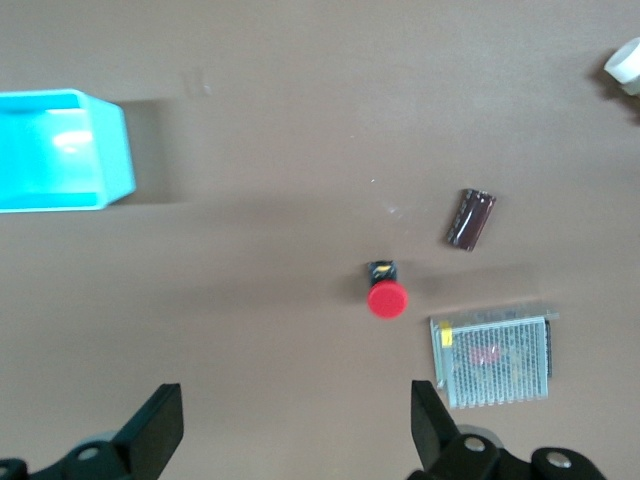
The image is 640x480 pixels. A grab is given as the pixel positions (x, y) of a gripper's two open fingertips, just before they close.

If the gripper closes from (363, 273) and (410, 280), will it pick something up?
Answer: Yes

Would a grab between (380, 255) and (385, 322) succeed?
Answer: Yes

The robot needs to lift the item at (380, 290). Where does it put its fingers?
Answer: [[356, 296], [412, 283]]

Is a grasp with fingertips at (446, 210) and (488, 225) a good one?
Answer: Yes

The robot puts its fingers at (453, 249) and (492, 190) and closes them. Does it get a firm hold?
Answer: Yes

